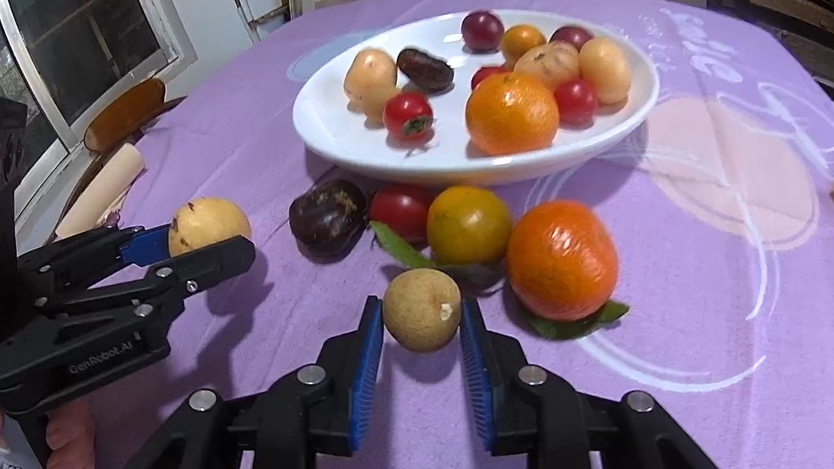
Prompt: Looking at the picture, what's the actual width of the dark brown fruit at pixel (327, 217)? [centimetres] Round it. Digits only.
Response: 4

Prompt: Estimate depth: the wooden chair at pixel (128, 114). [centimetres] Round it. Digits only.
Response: 77

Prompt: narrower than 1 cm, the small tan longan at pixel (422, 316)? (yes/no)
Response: no

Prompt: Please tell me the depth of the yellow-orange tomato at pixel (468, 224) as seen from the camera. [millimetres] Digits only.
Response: 141

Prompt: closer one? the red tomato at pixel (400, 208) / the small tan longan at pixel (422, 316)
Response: small tan longan

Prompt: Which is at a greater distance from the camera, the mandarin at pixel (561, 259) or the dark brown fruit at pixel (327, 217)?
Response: dark brown fruit

